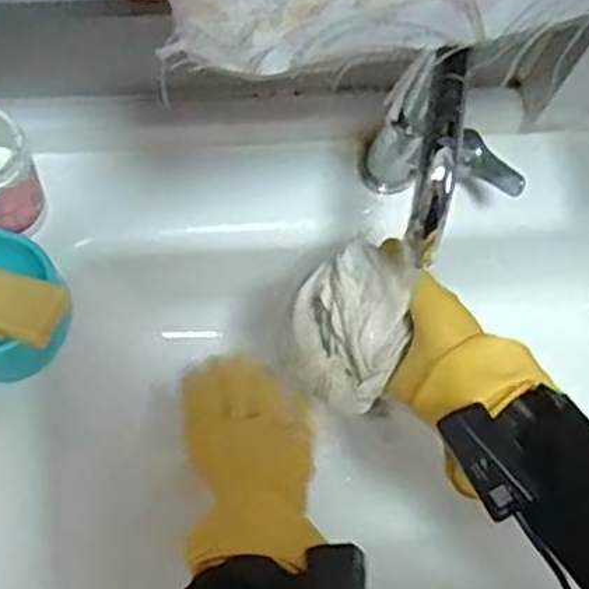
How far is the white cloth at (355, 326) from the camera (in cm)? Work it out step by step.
Endpoints: (355, 239), (355, 415)
Physical size: about 13.0 cm
Size in the image = 415 - 239 = 176 px
Focal length: about 820 px
Distance = focal length * physical size / size in the image = 820 * 13.0 / 176 = 60.6 cm
